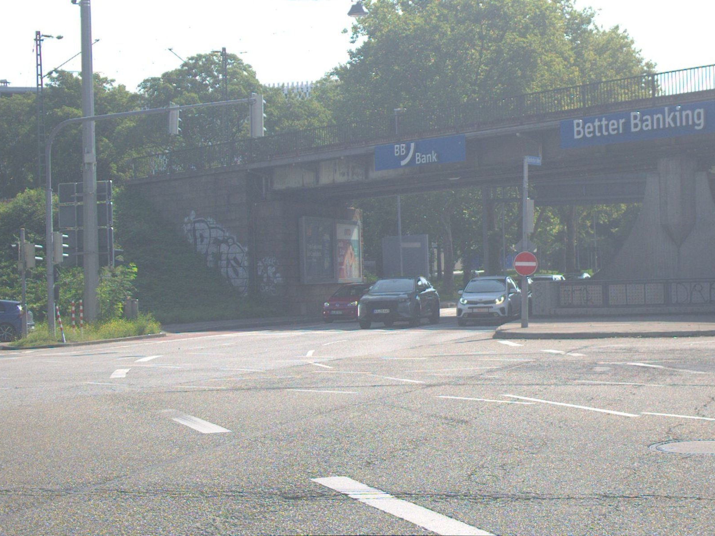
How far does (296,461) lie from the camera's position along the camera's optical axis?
10.9 meters

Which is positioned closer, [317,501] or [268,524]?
[268,524]

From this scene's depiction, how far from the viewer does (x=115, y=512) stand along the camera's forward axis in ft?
28.9

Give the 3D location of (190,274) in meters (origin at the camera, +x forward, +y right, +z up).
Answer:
(64.79, -7.07, -0.26)

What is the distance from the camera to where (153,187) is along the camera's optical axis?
232 feet

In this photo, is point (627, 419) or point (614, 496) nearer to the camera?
point (614, 496)

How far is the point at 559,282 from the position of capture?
4517 centimetres

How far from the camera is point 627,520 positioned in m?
8.26

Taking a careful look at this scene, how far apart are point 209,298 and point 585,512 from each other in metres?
55.2

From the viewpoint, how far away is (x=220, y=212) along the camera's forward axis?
217ft

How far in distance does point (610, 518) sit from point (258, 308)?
174 feet

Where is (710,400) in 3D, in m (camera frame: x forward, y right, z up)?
(15.56, 3.60, -1.34)

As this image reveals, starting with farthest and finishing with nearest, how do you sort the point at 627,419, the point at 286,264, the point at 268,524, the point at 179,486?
the point at 286,264
the point at 627,419
the point at 179,486
the point at 268,524

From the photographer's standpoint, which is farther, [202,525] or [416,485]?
[416,485]

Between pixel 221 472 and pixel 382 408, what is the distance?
480cm

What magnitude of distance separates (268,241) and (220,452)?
52.4 m

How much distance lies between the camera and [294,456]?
444 inches

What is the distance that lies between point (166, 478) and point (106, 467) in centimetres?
80

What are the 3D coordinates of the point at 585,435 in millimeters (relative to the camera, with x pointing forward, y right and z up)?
(12125, 1809, -1317)

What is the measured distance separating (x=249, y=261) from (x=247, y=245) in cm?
68

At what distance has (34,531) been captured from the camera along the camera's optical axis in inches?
334

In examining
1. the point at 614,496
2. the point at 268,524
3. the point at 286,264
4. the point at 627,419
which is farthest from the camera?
the point at 286,264

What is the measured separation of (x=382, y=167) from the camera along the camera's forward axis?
2318 inches
